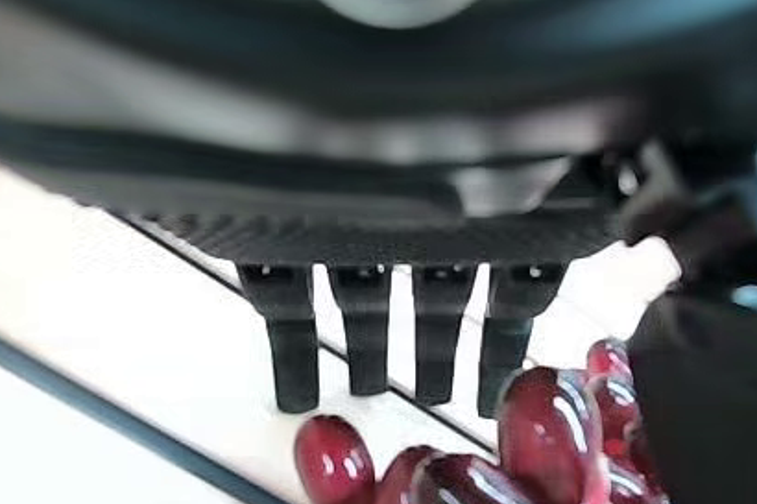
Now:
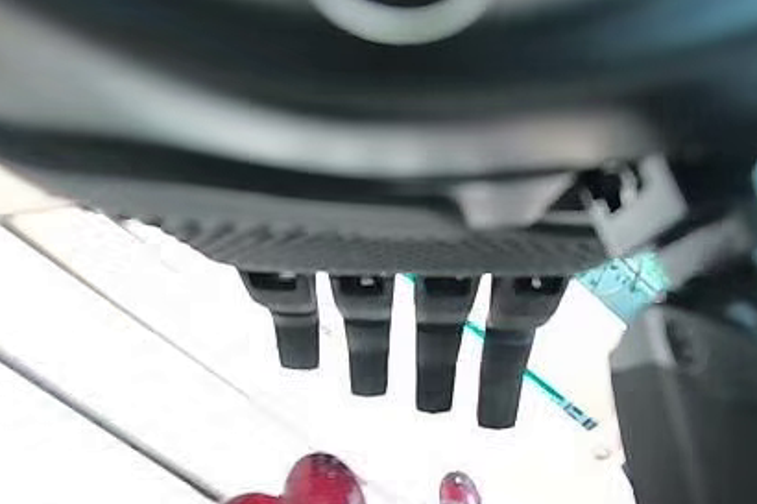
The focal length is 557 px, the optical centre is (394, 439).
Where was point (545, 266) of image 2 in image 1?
on the gripper
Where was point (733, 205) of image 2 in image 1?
on the gripper
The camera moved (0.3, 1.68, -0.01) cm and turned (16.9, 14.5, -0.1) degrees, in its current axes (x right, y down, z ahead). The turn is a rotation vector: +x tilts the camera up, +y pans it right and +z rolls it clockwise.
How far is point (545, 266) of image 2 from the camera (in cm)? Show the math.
Same point in image 1: it moves with the camera, so can't triangulate
Estimated depth ≈ 7.8 cm
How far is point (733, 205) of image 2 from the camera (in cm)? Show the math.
Same point in image 1: it moves with the camera, so can't triangulate
Estimated depth ≈ 5.6 cm
